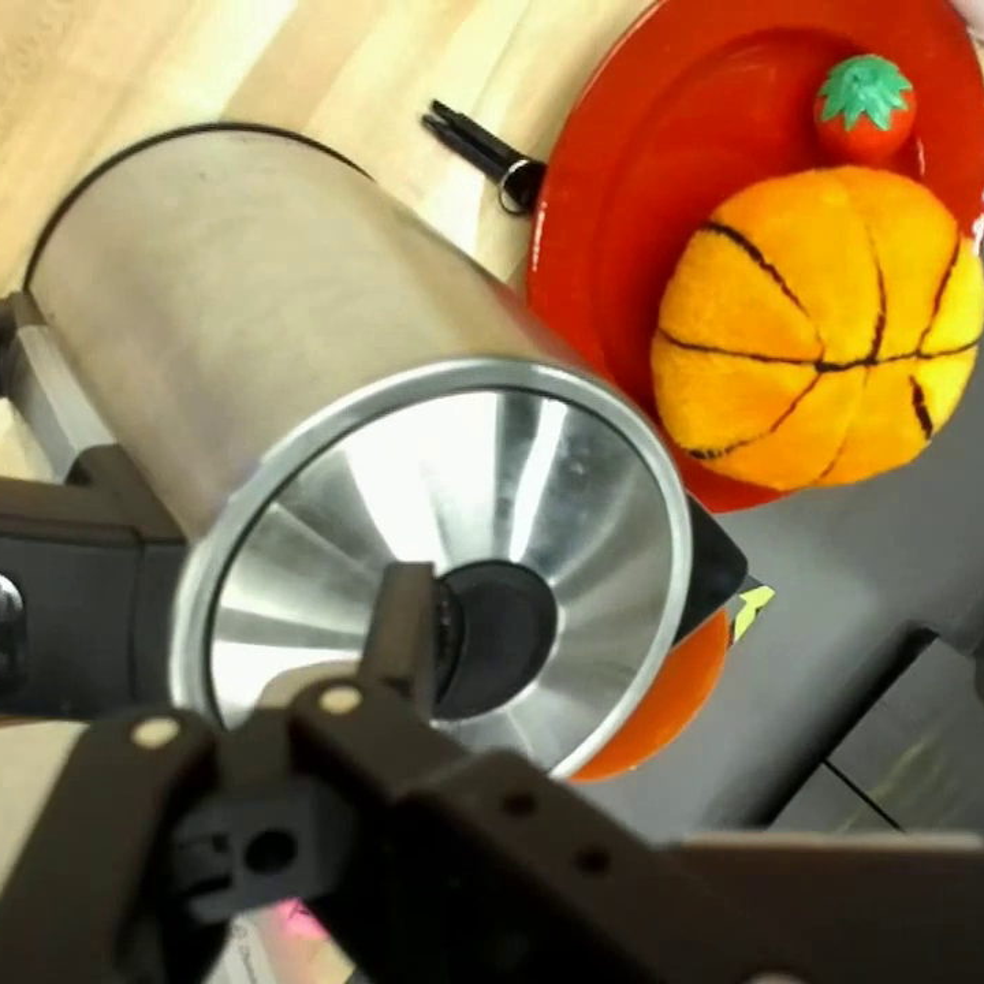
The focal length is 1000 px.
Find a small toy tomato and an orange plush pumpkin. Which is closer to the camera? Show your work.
Small toy tomato: pixel (865, 115), depth ≈ 43.5 cm
Orange plush pumpkin: pixel (830, 327), depth ≈ 39.3 cm
Compare the depths: 39.3 < 43.5
Closer to the camera: orange plush pumpkin
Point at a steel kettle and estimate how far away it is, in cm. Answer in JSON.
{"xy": [269, 289], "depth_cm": 22.1}
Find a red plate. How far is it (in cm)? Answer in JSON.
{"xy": [610, 176], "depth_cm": 41.8}
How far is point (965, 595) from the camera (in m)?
2.70
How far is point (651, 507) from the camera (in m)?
0.22
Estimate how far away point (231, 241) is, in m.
0.25
